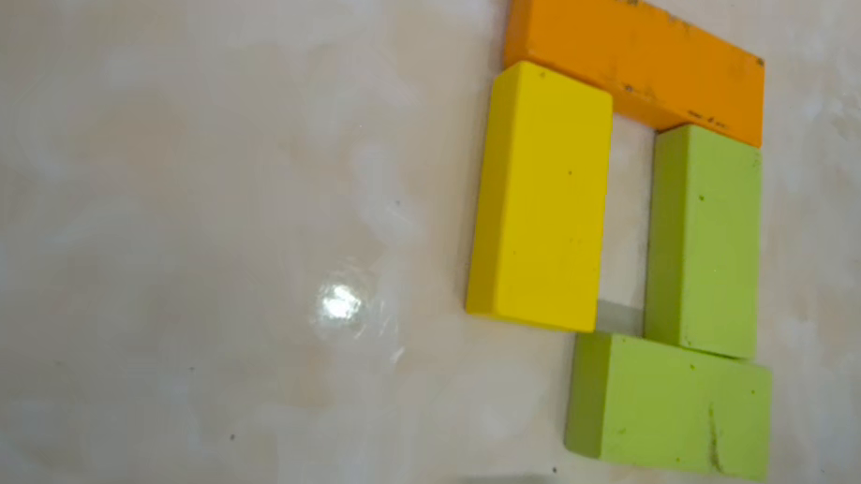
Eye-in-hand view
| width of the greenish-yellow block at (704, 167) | 3.3cm. |
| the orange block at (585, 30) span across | 3.1cm. |
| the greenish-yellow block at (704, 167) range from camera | 18.1cm. |
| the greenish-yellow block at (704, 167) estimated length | 5.9cm. |
